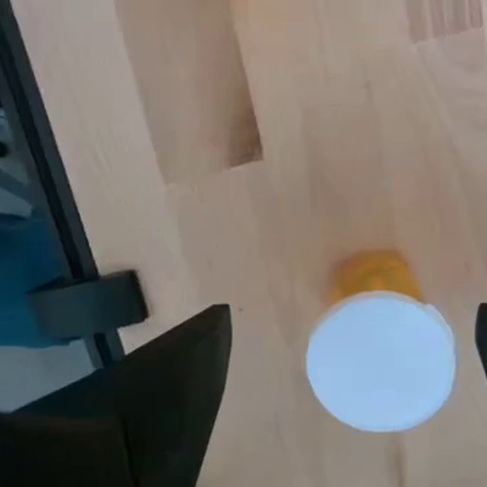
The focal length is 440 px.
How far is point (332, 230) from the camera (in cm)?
19.1
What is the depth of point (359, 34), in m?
0.17
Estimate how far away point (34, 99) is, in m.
0.19
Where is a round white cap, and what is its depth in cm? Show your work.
Location: (382, 344)
Opposite edges: (306, 361), (455, 361)
Size in the image = 455 - 306 = 149 px
Physical size ≈ 4.5 cm
Depth = focal length × physical size / size in the image = 440 × 4.5 / 149 = 13.3 cm
